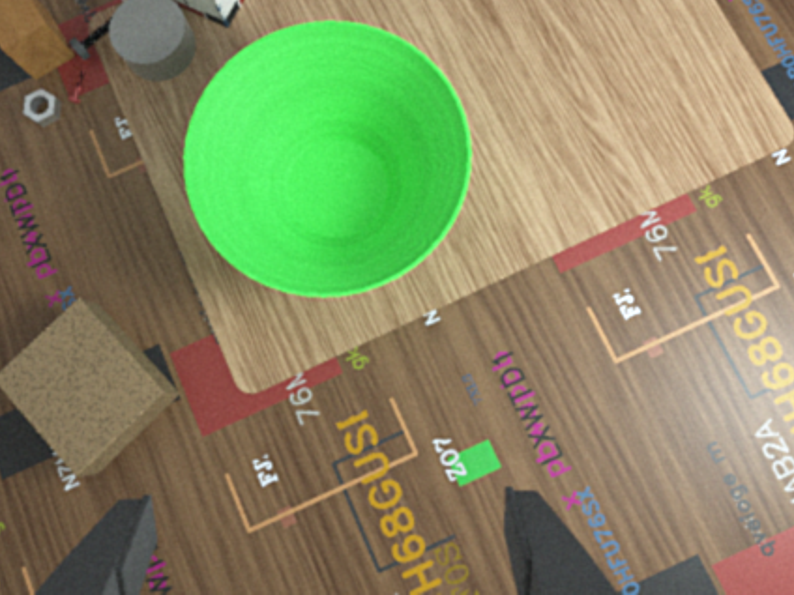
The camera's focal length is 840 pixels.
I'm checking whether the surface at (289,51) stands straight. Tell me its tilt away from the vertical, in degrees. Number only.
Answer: 32
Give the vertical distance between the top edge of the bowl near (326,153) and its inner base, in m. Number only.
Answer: 0.067
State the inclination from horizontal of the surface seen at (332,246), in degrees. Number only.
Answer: 55
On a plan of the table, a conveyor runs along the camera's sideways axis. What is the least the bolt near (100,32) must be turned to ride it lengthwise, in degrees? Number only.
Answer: 41
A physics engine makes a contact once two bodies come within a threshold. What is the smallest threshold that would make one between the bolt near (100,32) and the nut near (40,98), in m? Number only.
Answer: 0.030
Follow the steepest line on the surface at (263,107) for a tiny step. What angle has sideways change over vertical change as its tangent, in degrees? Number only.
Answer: 33
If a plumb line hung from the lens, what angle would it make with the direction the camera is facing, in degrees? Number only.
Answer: 8
